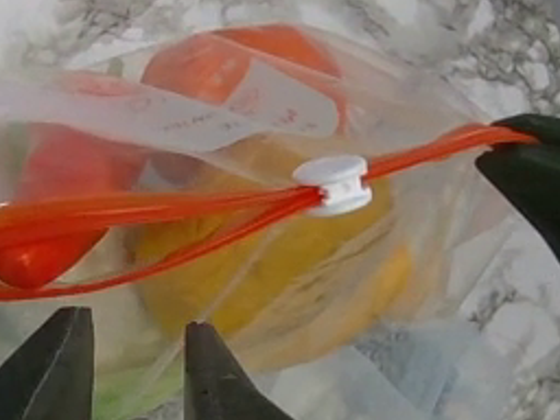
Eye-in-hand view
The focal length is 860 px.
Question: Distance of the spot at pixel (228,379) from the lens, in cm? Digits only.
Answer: 10.9

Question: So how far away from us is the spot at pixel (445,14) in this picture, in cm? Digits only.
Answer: 62.6

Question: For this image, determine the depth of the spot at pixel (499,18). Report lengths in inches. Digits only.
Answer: 26.2

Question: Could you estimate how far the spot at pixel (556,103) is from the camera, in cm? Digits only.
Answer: 69.8

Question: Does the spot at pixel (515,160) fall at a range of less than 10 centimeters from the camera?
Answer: no

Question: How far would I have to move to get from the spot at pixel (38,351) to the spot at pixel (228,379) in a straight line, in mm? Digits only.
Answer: 28

